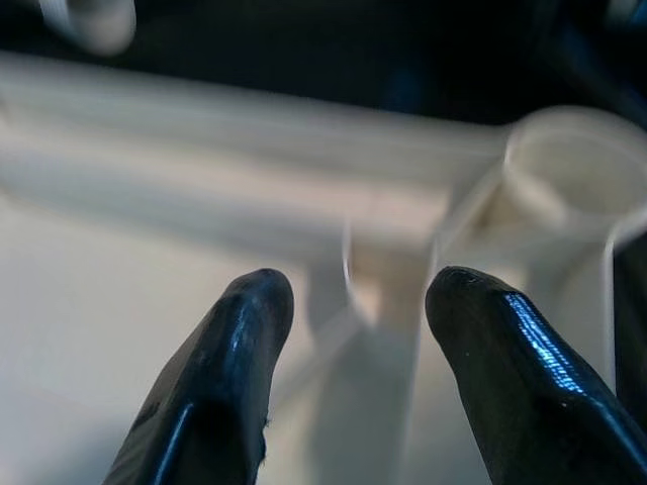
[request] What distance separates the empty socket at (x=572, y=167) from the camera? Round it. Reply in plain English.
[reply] In this image, the depth of the empty socket at (x=572, y=167) is roughly 14 centimeters.
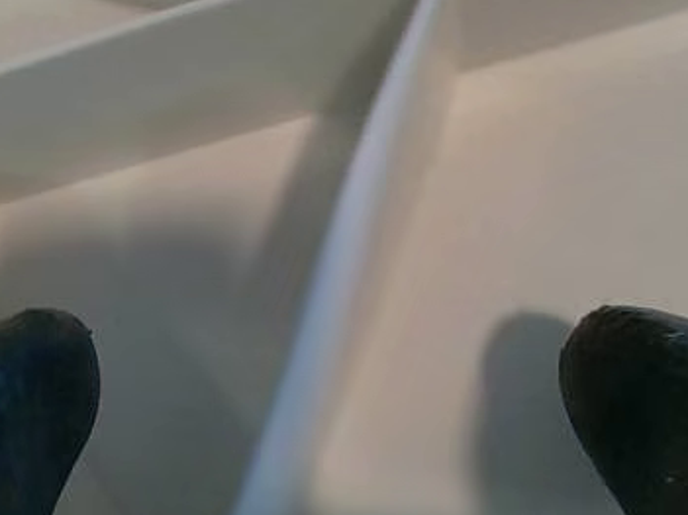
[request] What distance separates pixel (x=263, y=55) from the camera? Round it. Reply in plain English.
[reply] In this image, the depth of pixel (x=263, y=55) is roughly 11 centimeters.
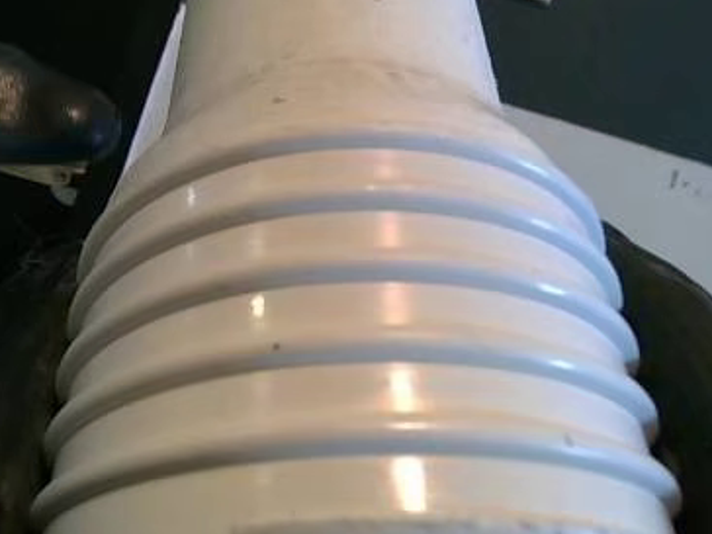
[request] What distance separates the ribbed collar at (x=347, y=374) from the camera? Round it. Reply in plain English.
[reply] In this image, the depth of the ribbed collar at (x=347, y=374) is roughly 6 centimeters.
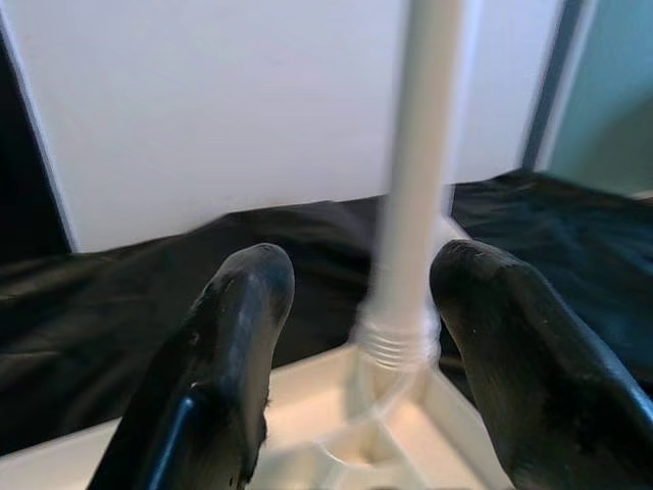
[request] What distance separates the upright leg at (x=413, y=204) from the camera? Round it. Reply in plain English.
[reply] In this image, the depth of the upright leg at (x=413, y=204) is roughly 21 centimeters.
